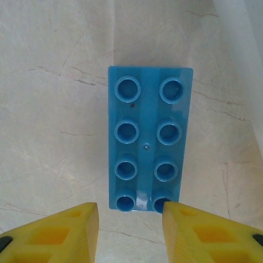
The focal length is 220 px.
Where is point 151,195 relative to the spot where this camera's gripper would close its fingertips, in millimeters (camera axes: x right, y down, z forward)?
(10, -7, 3)

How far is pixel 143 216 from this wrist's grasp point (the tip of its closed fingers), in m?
0.032

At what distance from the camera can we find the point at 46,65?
9.9 centimetres

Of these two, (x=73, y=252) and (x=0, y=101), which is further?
(x=0, y=101)

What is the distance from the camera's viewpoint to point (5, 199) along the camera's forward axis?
12.1cm

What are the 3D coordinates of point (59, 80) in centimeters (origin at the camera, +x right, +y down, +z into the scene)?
(-3.4, -2.4, 10.1)

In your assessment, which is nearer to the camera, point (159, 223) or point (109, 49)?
point (109, 49)

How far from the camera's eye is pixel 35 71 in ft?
0.328

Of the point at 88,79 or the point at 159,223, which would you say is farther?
the point at 159,223

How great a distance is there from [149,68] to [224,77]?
0.039 m

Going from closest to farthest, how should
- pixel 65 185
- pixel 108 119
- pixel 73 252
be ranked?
pixel 73 252
pixel 108 119
pixel 65 185

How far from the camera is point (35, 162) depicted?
0.114m

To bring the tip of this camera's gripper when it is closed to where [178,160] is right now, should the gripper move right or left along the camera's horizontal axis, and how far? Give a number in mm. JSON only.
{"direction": "right", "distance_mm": 20}

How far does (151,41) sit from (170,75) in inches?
0.86

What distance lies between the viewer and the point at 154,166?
91 mm

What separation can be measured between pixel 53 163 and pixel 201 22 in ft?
0.321

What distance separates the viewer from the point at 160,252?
0.421ft

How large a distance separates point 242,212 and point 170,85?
0.085 m

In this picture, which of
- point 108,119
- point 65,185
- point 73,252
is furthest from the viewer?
point 65,185

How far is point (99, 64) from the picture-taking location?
9.8cm

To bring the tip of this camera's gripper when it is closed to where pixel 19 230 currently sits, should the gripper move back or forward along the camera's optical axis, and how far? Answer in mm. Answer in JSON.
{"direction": "back", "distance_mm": 27}

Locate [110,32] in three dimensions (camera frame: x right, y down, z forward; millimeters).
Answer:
(-9, -43, 94)

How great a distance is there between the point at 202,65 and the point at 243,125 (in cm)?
3.5

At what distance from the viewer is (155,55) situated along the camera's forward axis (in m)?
0.096

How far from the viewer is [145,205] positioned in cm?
9.8

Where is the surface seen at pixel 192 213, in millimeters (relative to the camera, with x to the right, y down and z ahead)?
(22, 30, 78)
